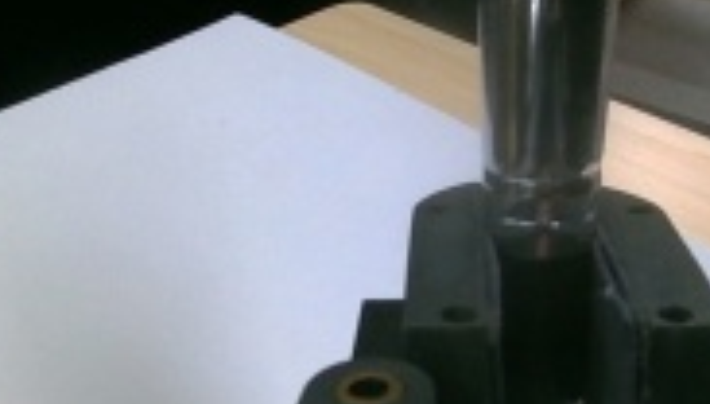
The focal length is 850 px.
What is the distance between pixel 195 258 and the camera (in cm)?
40.7

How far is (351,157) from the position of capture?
457 mm

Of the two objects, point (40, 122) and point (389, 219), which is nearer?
point (389, 219)

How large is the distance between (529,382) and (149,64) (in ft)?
1.799

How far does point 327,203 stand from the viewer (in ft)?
1.395

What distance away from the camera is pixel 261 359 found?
0.346 metres

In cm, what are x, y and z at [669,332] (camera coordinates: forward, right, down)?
(6.4, 2.5, 1.0)

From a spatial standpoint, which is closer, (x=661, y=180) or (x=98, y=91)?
(x=661, y=180)

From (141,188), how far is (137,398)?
152 millimetres

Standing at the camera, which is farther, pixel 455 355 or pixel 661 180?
pixel 661 180

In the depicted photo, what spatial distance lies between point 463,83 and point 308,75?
0.100m

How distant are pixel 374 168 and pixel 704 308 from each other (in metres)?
0.380

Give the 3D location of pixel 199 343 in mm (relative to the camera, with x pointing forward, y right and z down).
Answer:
(359, -63, 59)

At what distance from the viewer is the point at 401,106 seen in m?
0.493

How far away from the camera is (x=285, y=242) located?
1.330 ft

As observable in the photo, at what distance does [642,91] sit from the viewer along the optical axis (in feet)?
5.899

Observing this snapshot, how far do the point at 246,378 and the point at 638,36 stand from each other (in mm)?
1822

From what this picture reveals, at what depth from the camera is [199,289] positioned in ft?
1.271

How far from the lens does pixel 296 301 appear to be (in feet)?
1.214

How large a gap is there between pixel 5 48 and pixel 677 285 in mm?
1110

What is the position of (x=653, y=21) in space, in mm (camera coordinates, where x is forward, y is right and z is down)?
(1943, 716, -433)

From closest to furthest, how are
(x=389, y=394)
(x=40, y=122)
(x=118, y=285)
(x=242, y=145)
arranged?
(x=389, y=394) → (x=118, y=285) → (x=242, y=145) → (x=40, y=122)

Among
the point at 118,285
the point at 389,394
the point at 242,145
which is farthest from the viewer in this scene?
the point at 242,145
